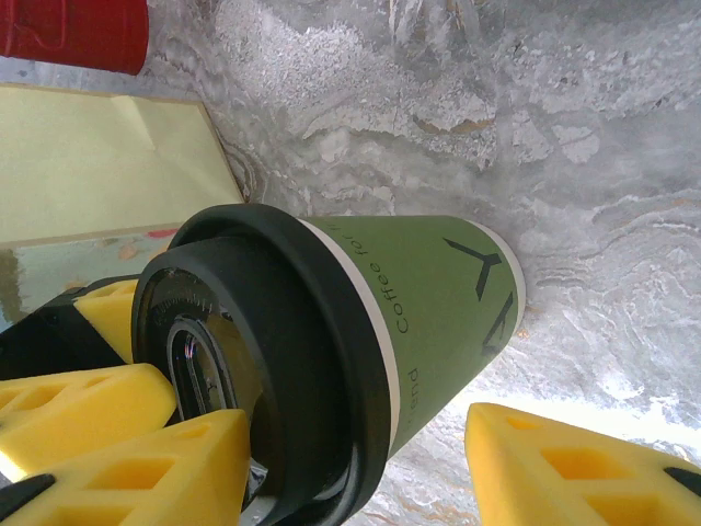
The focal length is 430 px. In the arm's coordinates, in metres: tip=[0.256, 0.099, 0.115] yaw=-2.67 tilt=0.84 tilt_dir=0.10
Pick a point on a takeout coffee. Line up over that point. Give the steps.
Takeout coffee: pixel (438, 297)
Going straight down, the gripper lands at: (356, 425)
Gap right in the image ≈ -0.005 m, ignoring height (the point only appears right of the landing spot because of the viewpoint)
Gap up in the image ≈ 0.022 m
Image right, in the arm's axes = (cos(yaw), sin(yaw)) = (cos(-2.67), sin(-2.67)) = (-0.891, -0.454)
Image up, in the arm's axes = (-sin(yaw), cos(yaw)) = (0.454, -0.891)
Move = gap right × image right + gap up × image up = -0.005 × (-0.891, -0.454) + 0.022 × (0.454, -0.891) = (0.014, -0.017) m
Goal = tip + move = (0.256, 0.099) + (0.014, -0.017) = (0.270, 0.082) m
Distance to move = √(0.014² + (-0.017)²) = 0.022 m
Lined up to begin with (within 0.02 m)? 0.022 ≥ 0.02, so no
